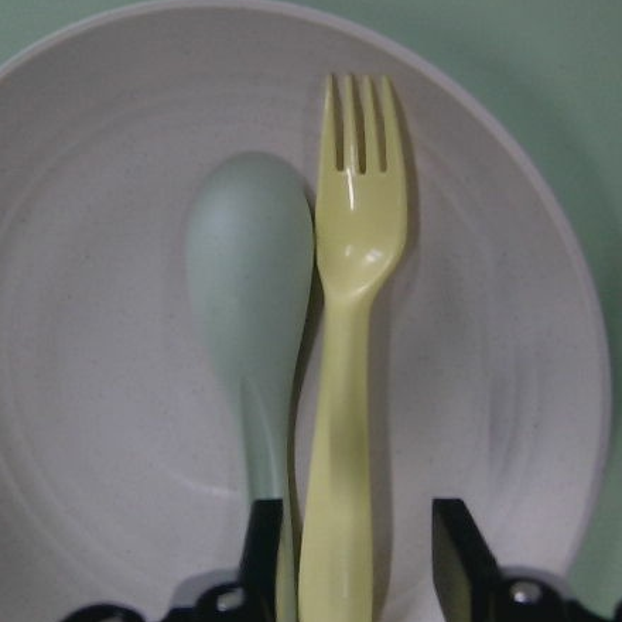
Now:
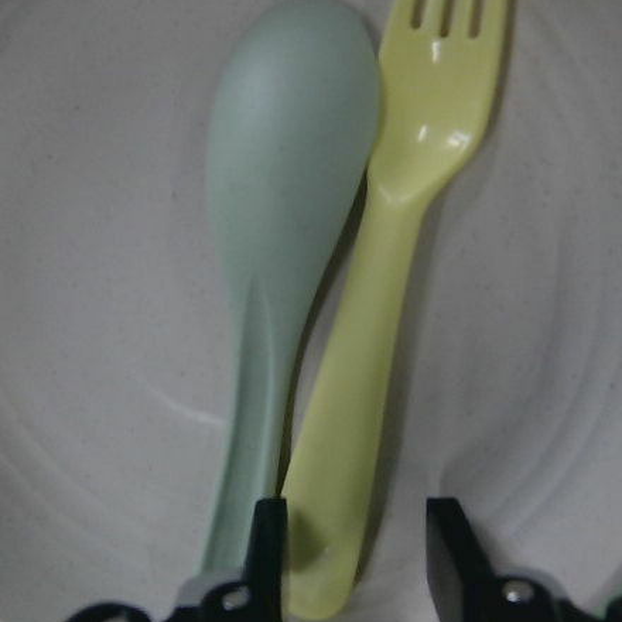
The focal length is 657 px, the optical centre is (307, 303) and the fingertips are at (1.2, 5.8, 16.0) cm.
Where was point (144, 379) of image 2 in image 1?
[165, 465]
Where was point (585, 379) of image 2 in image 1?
[515, 423]
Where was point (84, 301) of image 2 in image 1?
[109, 408]
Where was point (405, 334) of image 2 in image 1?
[372, 404]
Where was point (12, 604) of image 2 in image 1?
out of view
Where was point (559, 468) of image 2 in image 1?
[506, 499]
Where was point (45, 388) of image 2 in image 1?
[86, 482]
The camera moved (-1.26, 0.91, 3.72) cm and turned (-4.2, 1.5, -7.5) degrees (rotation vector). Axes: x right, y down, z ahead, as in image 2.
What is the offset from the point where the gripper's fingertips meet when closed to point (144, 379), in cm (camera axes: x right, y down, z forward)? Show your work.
Match in image 1: (165, 465)
Lens distortion: small
Corrected for the turn = (165, 465) rotated by (4.2, -1.5, 7.5) degrees = (132, 395)
Disparity in y = 395 − 379 = 16 px
Pixels from centre = 395 − 303 = 92 px
Depth = (focal length × move down − pixels from centre × move ahead) / disparity = (657 × 0.91 − 92 × 3.72) / 16 = (597.87 − 342.24) / 16 = 255.63 / 16 = 16.0 cm
Right of the camera = (x − centre x) × depth / focal length = (144 − 307) × 16.0 / 657 = -4.0 cm
Down from the camera = (y − centre y) × depth / focal length = (379 − 303) × 16.0 / 657 = 1.9 cm
Offset = (right, down, depth) − fingertips = (-4.0, 1.9, 16.0) − (1.2, 5.8, 16.0) = (-5.2, -3.9, 0.0) cm
Between the fingers? no
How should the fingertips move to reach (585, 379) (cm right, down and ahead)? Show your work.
Match in image 1: (515, 423)
Lens distortion: small
Corrected for the turn = (515, 423) rotated by (4.2, -1.5, 7.5) degrees = (480, 398)
Disparity in x = 480 − 585 = -105 px
Pixels from centre = 480 − 307 = 173 px
Depth = (focal length × move right − pixels from centre × move ahead) / disparity = (657 × (-1.26) − 173 × 3.72) / (-105) = (-827.82 − 643.56) / (-105) = -1471.38 / (-105) = 14.0 cm
Right of the camera = (x − centre x) × depth / focal length = (585 − 307) × 14.0 / 657 = 5.9 cm
Down from the camera = (y − centre y) × depth / focal length = (379 − 303) × 14.0 / 657 = 1.6 cm
Offset = (right, down, depth) − fingertips = (5.9, 1.6, 14.0) − (1.2, 5.8, 16.0) = (4.7, -4.2, -2.0) cm
Between the fingers? no
